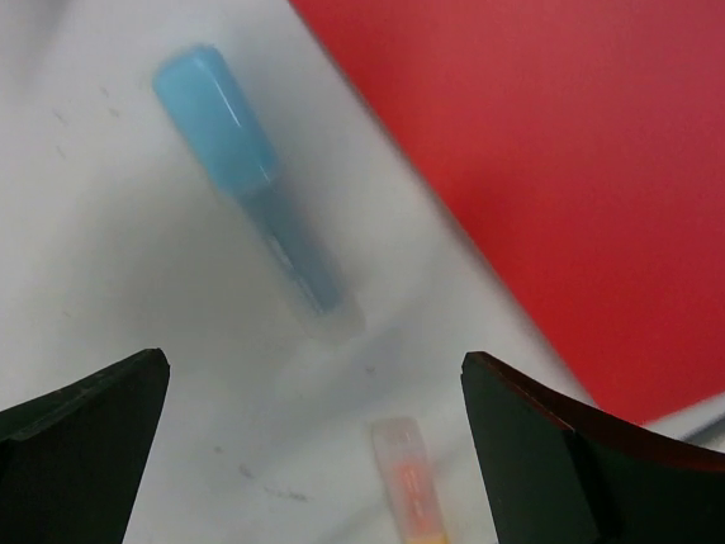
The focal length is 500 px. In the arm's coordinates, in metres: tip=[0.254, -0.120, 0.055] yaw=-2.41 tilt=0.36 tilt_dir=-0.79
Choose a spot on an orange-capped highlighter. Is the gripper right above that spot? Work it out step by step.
Orange-capped highlighter: at (401, 455)
Where the gripper would land: (320, 277)
Offset right in the image ~ 0.037 m
Offset up in the image ~ -0.094 m
Image right, in the arm's axes = (cos(yaw), sin(yaw)) = (cos(-2.41), sin(-2.41)) = (-0.744, -0.668)
Image up, in the arm's axes = (-sin(yaw), cos(yaw)) = (0.668, -0.744)
Move = offset right * image right + offset up * image up = 0.037 * (-0.744, -0.668) + (-0.094) * (0.668, -0.744) = (-0.090, 0.045) m
Target = tip + move = (0.254, -0.120) + (-0.090, 0.045) = (0.164, -0.075) m
Distance to move = sqrt((-0.090)**2 + 0.045**2) = 0.101 m
Lined up (within 0.02 m)? 0.101 >= 0.02, so no
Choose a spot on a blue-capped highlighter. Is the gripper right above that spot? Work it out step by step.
Blue-capped highlighter: at (198, 91)
Where the gripper would land: (320, 277)
Offset right in the image ~ -0.036 m
Offset up in the image ~ 0.069 m
Image right, in the arm's axes = (cos(yaw), sin(yaw)) = (cos(-2.41), sin(-2.41)) = (-0.744, -0.668)
Image up, in the arm's axes = (-sin(yaw), cos(yaw)) = (0.668, -0.744)
Move = offset right * image right + offset up * image up = -0.036 * (-0.744, -0.668) + 0.069 * (0.668, -0.744) = (0.073, -0.027) m
Target = tip + move = (0.254, -0.120) + (0.073, -0.027) = (0.327, -0.147) m
Distance to move = sqrt(0.073**2 + (-0.027)**2) = 0.078 m
Lined up (within 0.02 m)? 0.078 >= 0.02, so no
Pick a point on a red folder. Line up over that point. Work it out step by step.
Red folder: at (567, 119)
Where the gripper would land: (320, 277)
Offset right in the image ~ 0.083 m
Offset up in the image ~ 0.059 m
Image right, in the arm's axes = (cos(yaw), sin(yaw)) = (cos(-2.41), sin(-2.41)) = (-0.744, -0.668)
Image up, in the arm's axes = (-sin(yaw), cos(yaw)) = (0.668, -0.744)
Move = offset right * image right + offset up * image up = 0.083 * (-0.744, -0.668) + 0.059 * (0.668, -0.744) = (-0.022, -0.099) m
Target = tip + move = (0.254, -0.120) + (-0.022, -0.099) = (0.232, -0.219) m
Distance to move = sqrt((-0.022)**2 + (-0.099)**2) = 0.101 m
Already lined up (within 0.02 m)? 0.101 >= 0.02, so no
